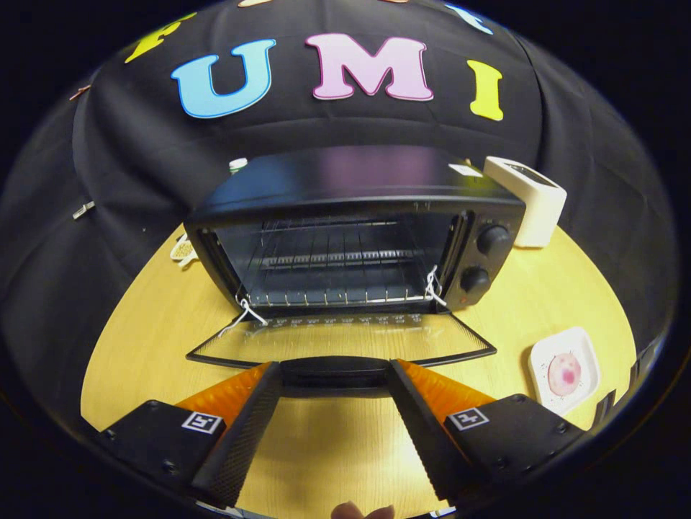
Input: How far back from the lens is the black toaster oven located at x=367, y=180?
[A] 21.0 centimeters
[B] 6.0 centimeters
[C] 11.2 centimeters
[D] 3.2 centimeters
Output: [A] 21.0 centimeters
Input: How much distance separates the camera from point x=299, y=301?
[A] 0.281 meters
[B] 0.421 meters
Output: [A] 0.281 meters
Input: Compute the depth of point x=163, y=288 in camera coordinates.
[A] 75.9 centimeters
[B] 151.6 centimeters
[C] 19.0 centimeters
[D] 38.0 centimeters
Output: [D] 38.0 centimeters
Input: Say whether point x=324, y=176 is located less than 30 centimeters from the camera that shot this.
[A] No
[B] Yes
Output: [B] Yes
